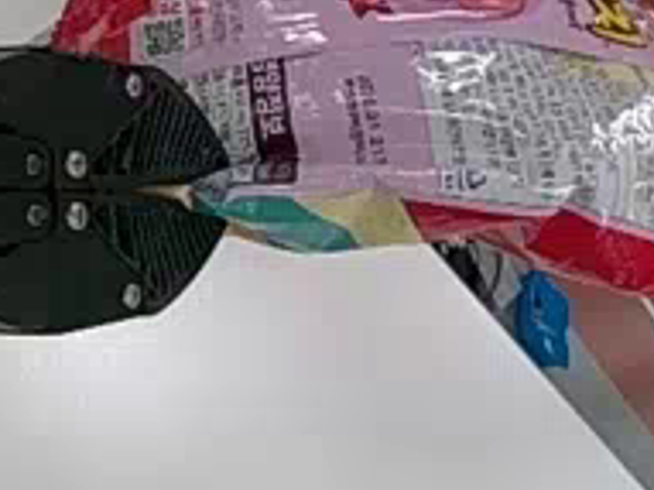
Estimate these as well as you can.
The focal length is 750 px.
closer one (point [70, 358], point [255, 340]): point [70, 358]
point-to-point distance point [344, 272]–point [446, 310] (inches): 5.3
point [344, 272] depth estimate (inches): 22.1
